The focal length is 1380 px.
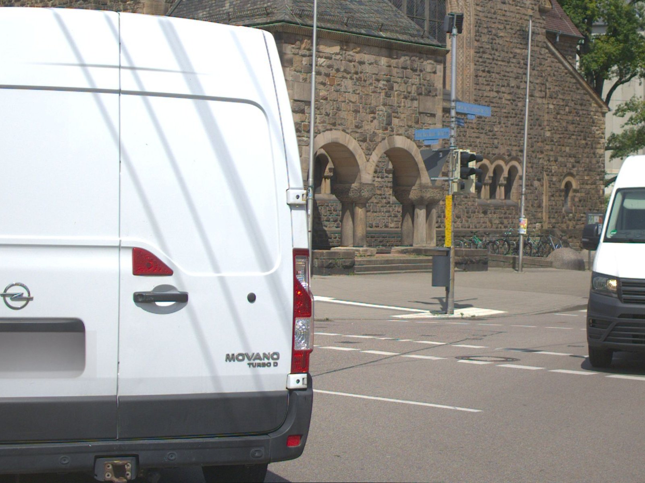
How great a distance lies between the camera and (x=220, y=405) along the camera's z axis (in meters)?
6.41

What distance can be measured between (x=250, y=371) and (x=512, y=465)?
305 centimetres

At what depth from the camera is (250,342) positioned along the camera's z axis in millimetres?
6452

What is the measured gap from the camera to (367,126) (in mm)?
39446

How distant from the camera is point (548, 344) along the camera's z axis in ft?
61.2

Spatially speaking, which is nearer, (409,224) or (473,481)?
(473,481)

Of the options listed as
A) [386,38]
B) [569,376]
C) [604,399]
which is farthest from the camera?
[386,38]

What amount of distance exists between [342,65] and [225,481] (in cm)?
3236

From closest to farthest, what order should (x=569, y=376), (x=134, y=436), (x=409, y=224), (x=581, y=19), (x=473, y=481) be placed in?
(x=134, y=436), (x=473, y=481), (x=569, y=376), (x=409, y=224), (x=581, y=19)

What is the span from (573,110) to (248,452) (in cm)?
5688

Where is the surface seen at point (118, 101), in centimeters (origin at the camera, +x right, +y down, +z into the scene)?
(-93, -64, 629)

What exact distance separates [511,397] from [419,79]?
95.8 ft

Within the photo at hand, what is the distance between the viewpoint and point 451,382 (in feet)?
45.1

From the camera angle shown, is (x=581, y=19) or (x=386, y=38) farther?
(x=581, y=19)

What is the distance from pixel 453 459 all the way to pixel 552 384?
5.06m

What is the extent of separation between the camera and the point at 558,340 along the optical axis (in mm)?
19707

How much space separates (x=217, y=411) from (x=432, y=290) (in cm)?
2512

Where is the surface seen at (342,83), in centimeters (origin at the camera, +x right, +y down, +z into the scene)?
(55, -440, 3865)

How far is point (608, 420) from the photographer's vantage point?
11181 millimetres

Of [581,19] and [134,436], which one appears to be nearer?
[134,436]

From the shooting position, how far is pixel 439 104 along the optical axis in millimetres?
41683

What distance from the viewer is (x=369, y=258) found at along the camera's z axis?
125 ft

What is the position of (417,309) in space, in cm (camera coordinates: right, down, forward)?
(188, 133, 2733)
